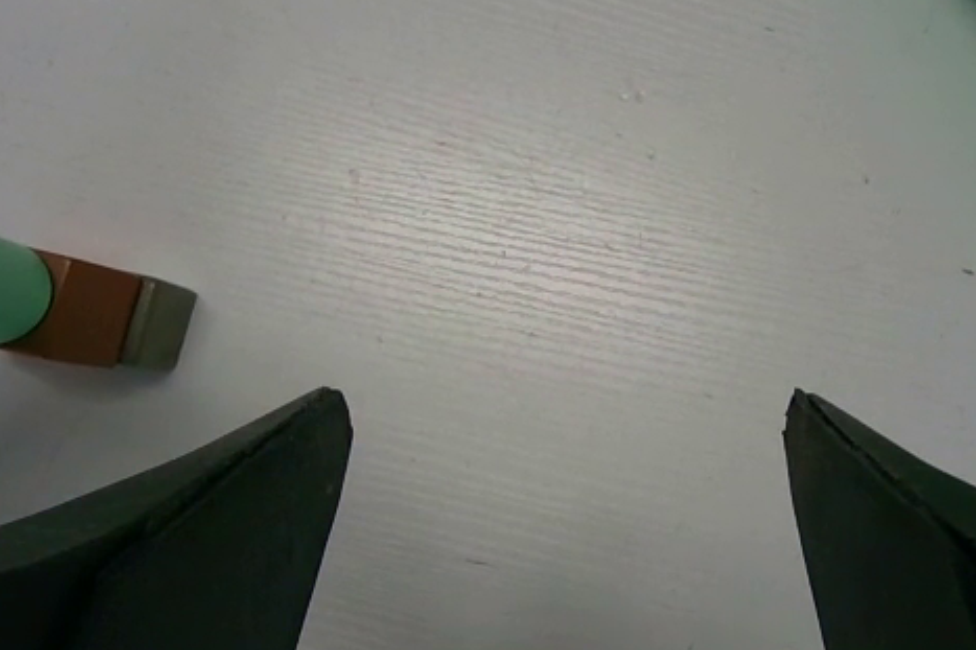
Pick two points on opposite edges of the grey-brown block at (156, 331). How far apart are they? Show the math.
True size ≈ 2.8 cm
Edges: (146, 370), (170, 286)
Size in pixels = √((170 − 146)² + (370 − 286)²) = 87 px
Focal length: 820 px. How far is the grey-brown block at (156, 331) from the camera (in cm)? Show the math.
Depth = focal length × true size ÷ size in pixels = 820 × 2.8 ÷ 87 = 26.4 cm
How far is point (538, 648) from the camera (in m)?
0.279
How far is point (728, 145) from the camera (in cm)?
30.5
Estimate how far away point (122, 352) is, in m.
0.252
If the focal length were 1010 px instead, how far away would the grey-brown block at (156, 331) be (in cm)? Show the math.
Depth = focal length × true size ÷ size in pixels = 1010 × 2.8 ÷ 87 = 32.5 cm
